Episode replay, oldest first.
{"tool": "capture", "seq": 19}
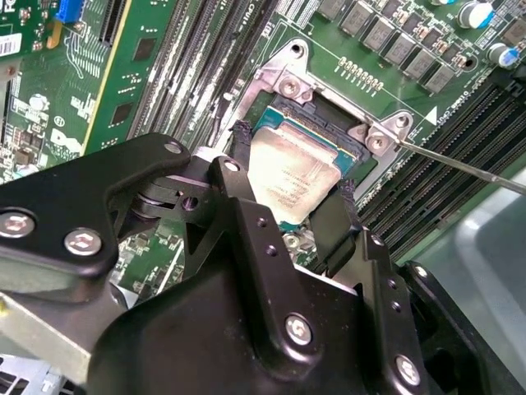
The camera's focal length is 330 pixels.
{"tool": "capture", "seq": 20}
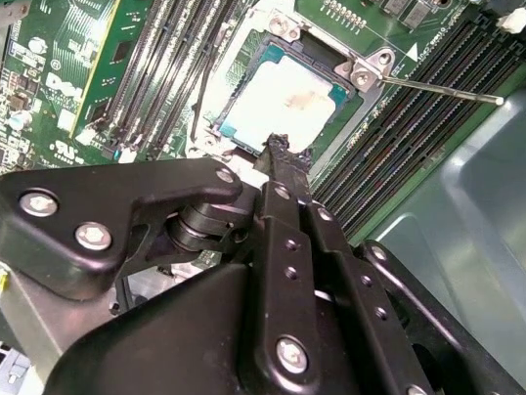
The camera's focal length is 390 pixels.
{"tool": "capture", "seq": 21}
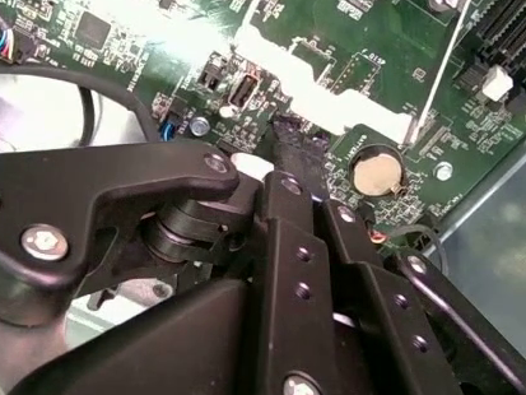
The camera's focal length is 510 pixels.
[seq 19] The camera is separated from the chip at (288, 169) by 14.5 cm.
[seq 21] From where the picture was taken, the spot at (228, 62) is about 18.7 cm away.
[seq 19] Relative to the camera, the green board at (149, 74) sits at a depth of 13.8 cm.
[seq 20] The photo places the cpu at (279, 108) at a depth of 19.2 cm.
